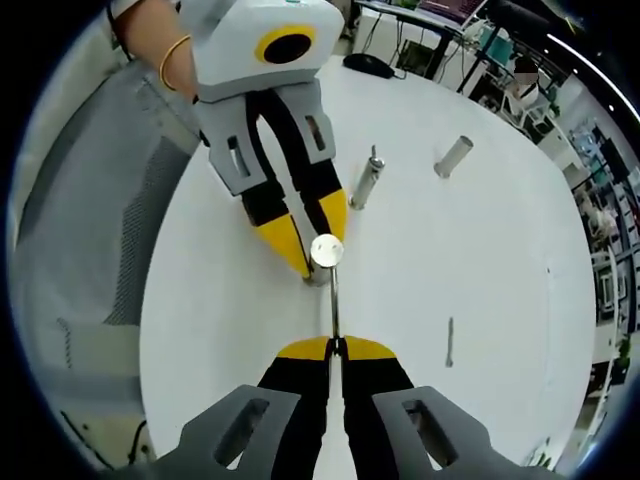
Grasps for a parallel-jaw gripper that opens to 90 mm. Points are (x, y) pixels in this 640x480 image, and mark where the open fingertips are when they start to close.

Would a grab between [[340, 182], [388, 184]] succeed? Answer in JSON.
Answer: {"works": true}

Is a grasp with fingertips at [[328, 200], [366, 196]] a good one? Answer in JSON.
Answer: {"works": false, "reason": "finger_hits_object"}

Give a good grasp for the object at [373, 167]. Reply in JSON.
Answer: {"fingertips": [[345, 177], [381, 176]]}

